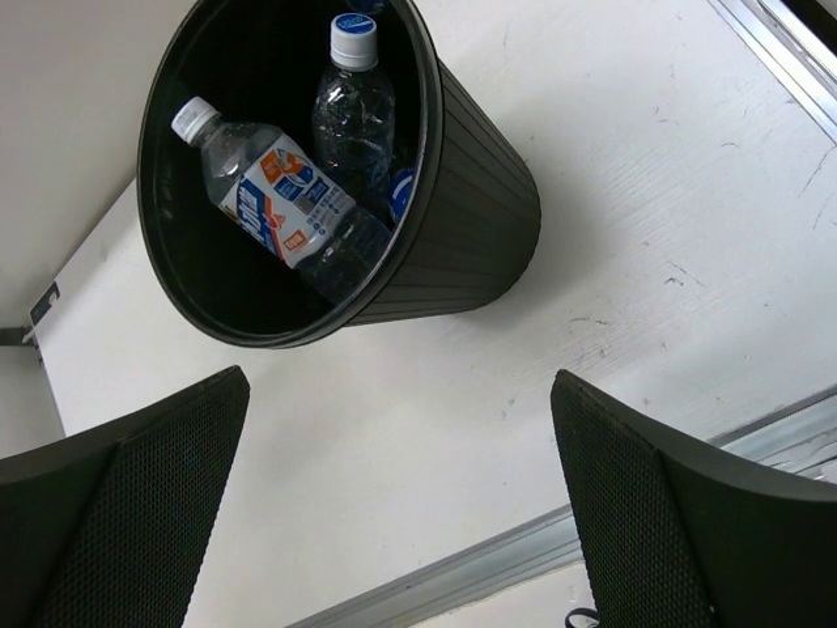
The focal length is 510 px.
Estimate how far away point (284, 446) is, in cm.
65.0
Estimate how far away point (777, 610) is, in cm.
6.0
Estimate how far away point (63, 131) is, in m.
0.675
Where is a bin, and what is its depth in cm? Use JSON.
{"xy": [251, 55], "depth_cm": 36.1}
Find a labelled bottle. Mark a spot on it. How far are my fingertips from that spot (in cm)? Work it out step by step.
Where the fingertips would meet: at (397, 379), depth ≈ 14.9 cm
Labelled bottle: at (263, 182), depth ≈ 35.0 cm
Ahead = object depth − fingertip depth = 35.0 − 14.9 = 20.1 cm
Right of the fingertips ≈ -10.0 cm
Down from the fingertips ≈ -11.2 cm
Total distance = √(ahead² + right² + down²) = √(20.1² + (-10.0)² + (-11.2)²) = 25.1 cm
